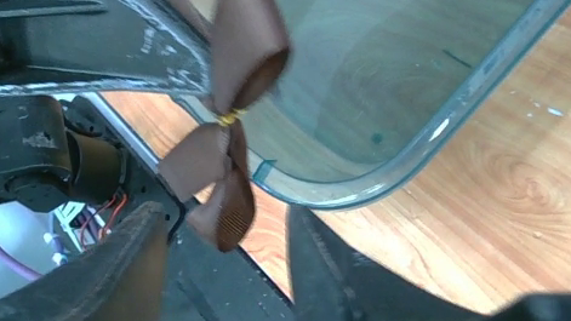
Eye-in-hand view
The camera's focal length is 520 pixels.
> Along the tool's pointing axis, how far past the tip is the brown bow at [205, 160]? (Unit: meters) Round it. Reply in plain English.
0.01 metres in the pointing direction.
